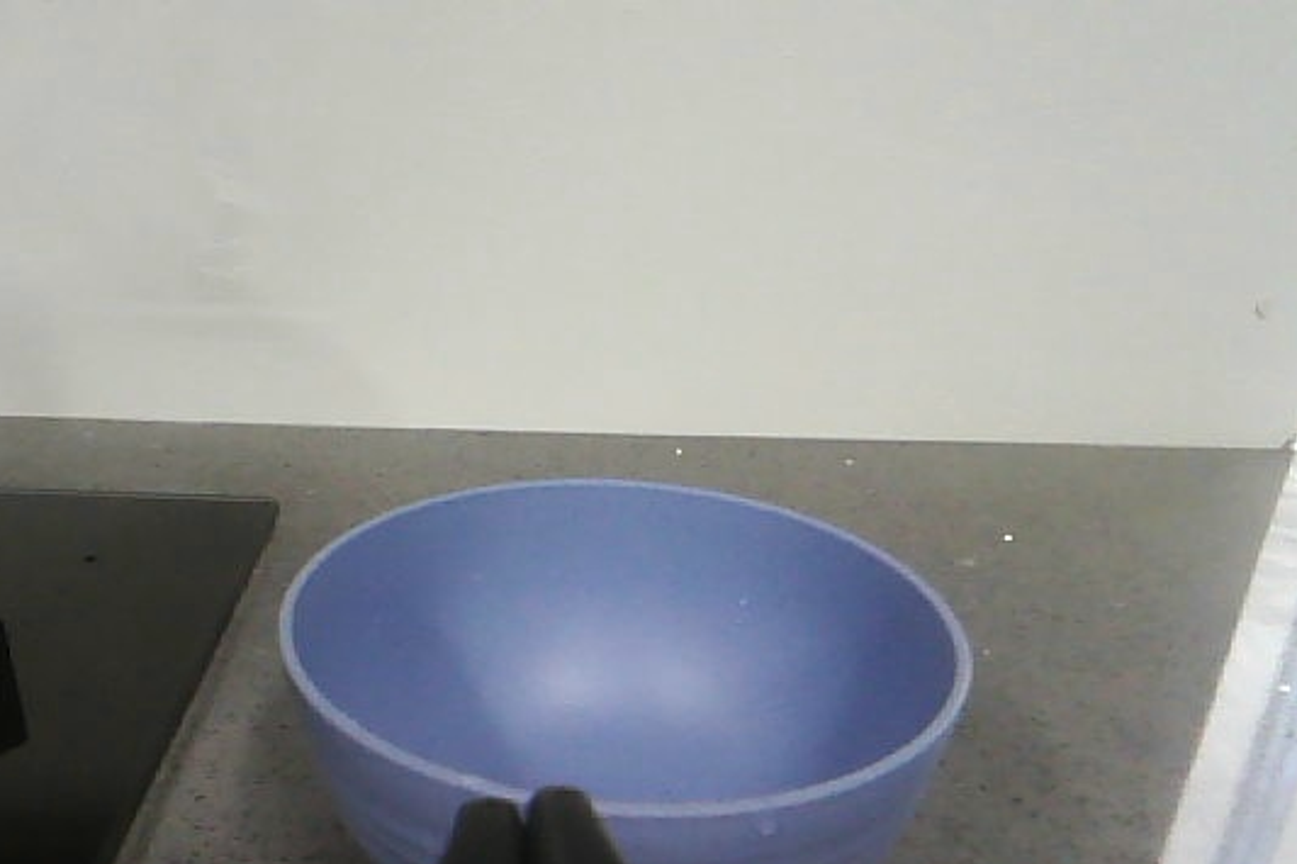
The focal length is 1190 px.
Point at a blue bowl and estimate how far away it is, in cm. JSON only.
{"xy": [702, 658], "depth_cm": 33.3}
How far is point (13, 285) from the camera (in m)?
0.56
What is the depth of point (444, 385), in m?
0.58
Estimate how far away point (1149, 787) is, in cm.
33.7
